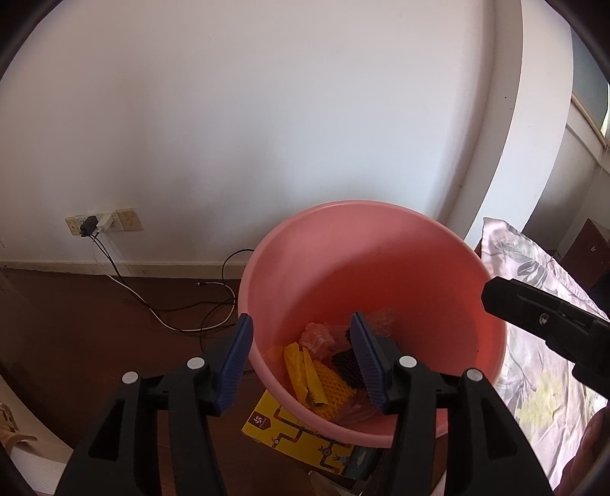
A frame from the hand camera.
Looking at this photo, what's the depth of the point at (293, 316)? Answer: 275 mm.
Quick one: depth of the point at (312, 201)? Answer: 611 mm.
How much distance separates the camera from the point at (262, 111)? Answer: 432 mm.
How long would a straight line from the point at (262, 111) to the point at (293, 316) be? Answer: 424 mm.
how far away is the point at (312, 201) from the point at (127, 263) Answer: 768 mm.
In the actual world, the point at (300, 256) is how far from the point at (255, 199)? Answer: 416 mm.
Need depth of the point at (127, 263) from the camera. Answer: 758 mm.
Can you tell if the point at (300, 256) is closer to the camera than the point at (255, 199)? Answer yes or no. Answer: Yes.
